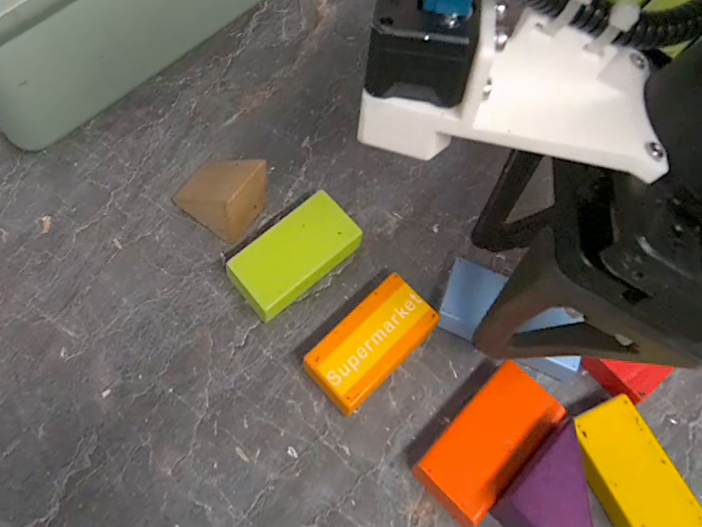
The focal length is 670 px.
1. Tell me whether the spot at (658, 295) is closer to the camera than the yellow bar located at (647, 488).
Yes
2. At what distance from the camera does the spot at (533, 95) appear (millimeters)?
Roughly 209 millimeters
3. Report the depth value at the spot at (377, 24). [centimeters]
Roughly 19.8 centimeters
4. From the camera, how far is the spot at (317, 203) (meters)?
Roughly 0.324 meters
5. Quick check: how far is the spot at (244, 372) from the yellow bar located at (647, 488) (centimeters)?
Roughly 16.5 centimeters
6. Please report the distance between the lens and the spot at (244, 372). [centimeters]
Roughly 30.2 centimeters
